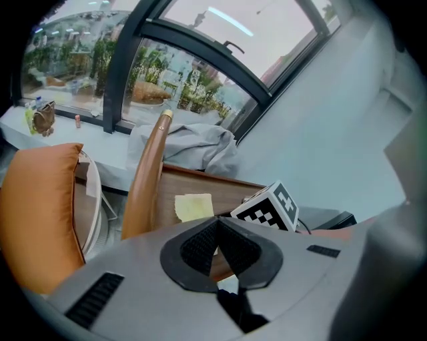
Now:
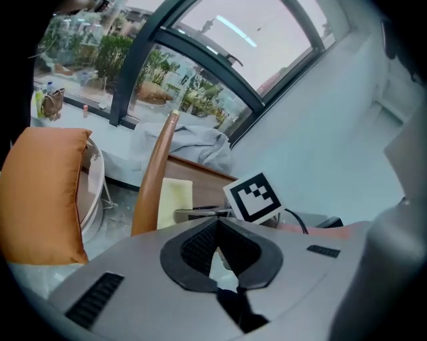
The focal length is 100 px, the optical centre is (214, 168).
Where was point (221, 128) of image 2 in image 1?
[224, 123]
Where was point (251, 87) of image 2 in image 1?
[255, 76]
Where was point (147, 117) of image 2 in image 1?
[144, 119]
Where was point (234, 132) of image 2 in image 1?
[239, 127]
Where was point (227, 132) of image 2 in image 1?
[231, 127]
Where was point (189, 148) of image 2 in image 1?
[191, 150]
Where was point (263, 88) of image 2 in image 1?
[266, 77]
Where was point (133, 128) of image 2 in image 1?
[128, 133]
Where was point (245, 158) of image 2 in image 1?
[253, 156]
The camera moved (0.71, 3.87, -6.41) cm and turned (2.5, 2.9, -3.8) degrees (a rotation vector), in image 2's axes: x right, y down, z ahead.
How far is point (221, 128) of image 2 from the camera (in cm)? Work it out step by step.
In image 1: (224, 123)
Lens distortion: small
With the camera's turn undone = (224, 123) rotated by (-2.5, -2.9, 3.8) degrees = (222, 129)
Disparity in x = 222 - 221 = 1 px, too small to triangulate
Depth by eye ~ 100.9 cm
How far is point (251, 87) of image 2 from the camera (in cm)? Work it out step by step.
In image 1: (255, 76)
Lens distortion: too large to triangulate
Depth by eye ~ 54.8 cm
